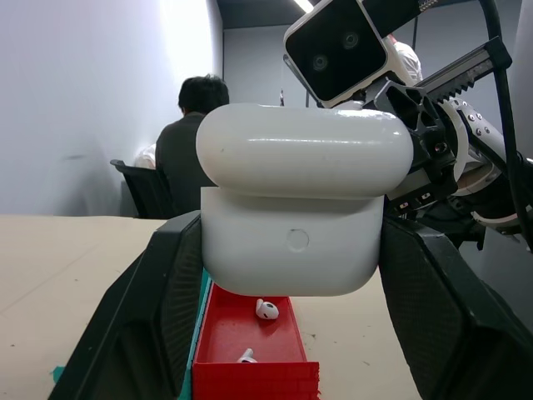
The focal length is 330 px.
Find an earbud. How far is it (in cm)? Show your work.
Location: (265, 310)
Edges: (255, 306), (278, 315)
Size in pixels = sqrt((278 - 255)**2 + (315 - 306)**2) = 25 px
Physical size ~ 2.3 cm
Depth = focal length * physical size / size in pixels = 330 * 2.3 / 25 = 30.4 cm
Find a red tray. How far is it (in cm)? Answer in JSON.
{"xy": [281, 374], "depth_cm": 18.6}
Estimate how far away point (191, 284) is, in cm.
8.1
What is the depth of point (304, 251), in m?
0.087
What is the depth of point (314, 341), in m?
0.280
